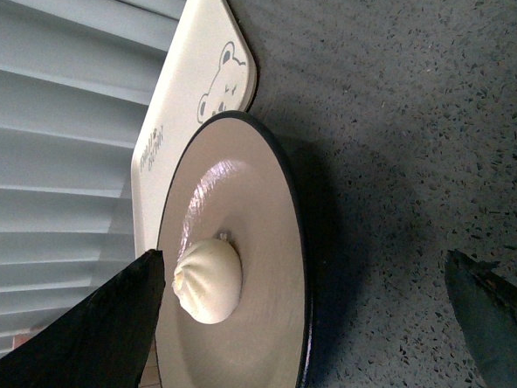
| the tan plate at 230,187 along-axis distance ahead of gripper | 0.145m. |
| L/R of the tan plate at 230,187 w.r.t. gripper | Left. |
